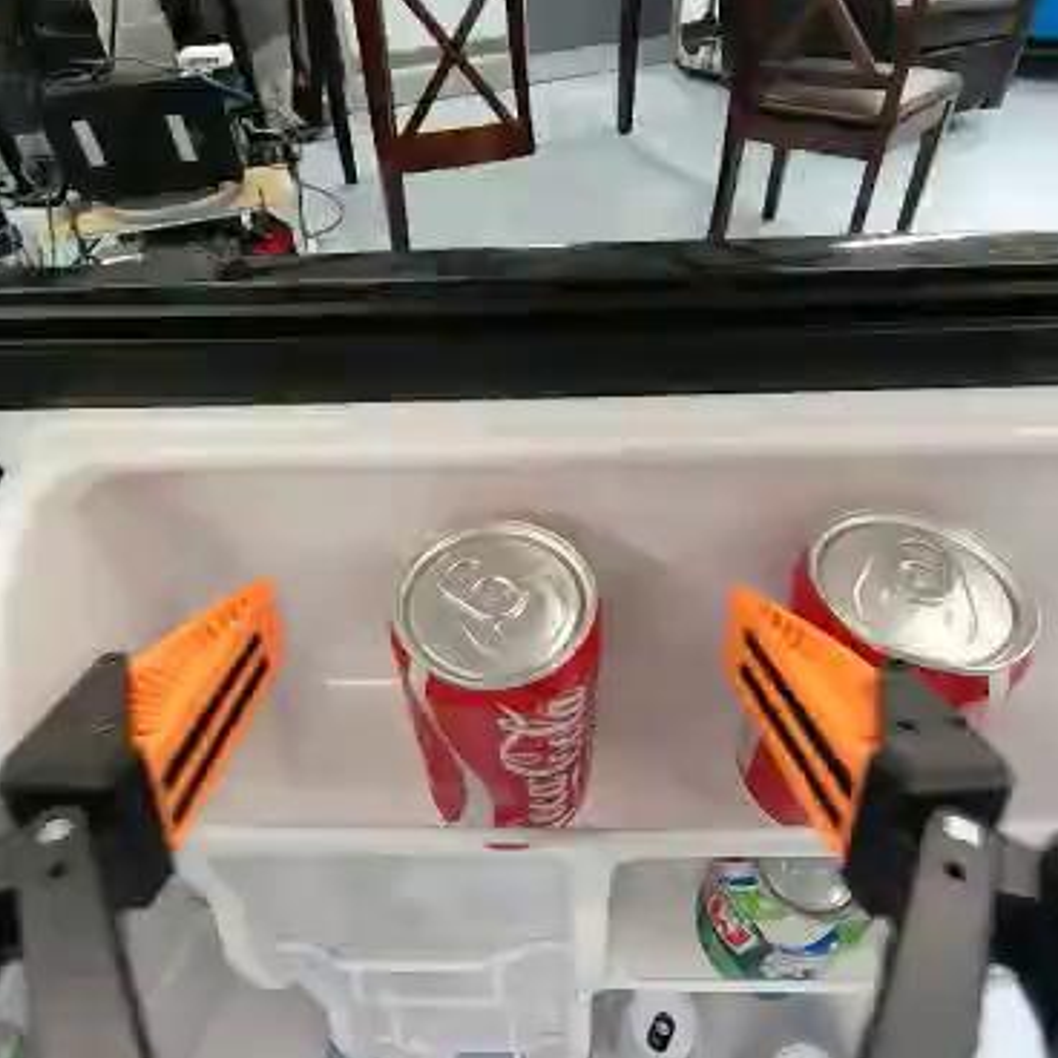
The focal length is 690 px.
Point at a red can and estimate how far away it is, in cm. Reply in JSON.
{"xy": [498, 602], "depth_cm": 18.3}
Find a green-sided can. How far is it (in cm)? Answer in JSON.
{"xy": [780, 918], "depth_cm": 29.0}
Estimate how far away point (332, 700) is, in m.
0.266
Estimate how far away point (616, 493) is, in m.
0.198
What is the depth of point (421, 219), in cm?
222.3
